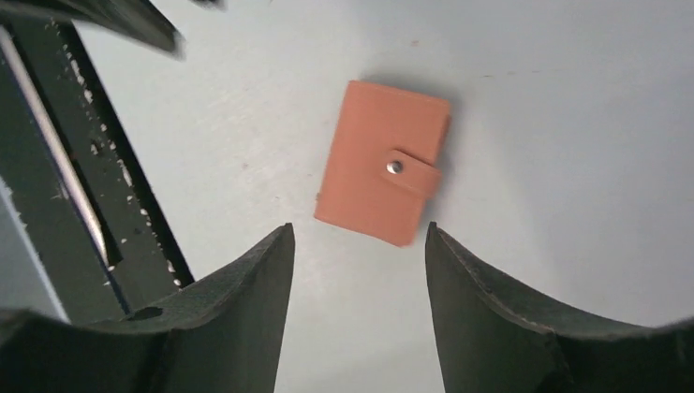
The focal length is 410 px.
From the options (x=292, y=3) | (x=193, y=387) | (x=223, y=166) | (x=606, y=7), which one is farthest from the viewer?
(x=223, y=166)

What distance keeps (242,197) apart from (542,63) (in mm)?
250

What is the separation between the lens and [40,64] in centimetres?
35.9

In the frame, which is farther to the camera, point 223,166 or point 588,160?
point 223,166

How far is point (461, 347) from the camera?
0.098 m

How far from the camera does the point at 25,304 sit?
1.262 feet

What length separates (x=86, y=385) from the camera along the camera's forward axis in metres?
0.044

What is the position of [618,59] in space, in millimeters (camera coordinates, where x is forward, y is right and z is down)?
(267, 188, -95)

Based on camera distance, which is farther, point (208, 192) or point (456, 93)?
point (208, 192)

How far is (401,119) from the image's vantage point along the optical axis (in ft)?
0.924

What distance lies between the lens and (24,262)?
380 mm

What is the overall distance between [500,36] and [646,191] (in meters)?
0.149

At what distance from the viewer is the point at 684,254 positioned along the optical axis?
0.887 ft

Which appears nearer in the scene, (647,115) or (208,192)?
(647,115)

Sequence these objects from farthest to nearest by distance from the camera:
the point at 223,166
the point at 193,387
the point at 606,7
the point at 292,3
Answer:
the point at 223,166
the point at 292,3
the point at 606,7
the point at 193,387

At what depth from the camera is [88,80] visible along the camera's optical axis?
0.354 m

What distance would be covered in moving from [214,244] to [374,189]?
0.148 metres

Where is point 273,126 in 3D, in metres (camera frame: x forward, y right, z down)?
(0.323, -0.058, -0.056)

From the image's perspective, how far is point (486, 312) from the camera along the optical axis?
78 millimetres

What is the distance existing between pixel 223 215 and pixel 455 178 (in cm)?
19.0

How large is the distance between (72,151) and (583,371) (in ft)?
1.373

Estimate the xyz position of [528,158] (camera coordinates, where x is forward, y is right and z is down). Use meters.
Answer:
(0.285, 0.131, -0.027)

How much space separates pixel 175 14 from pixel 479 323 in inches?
13.70
